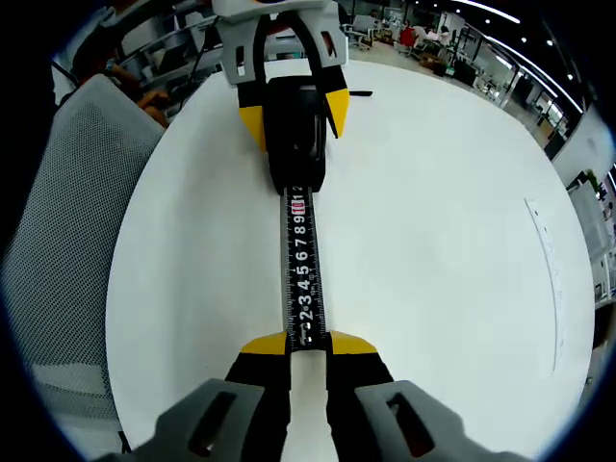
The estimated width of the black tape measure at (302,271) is one inch.
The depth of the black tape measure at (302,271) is five inches.
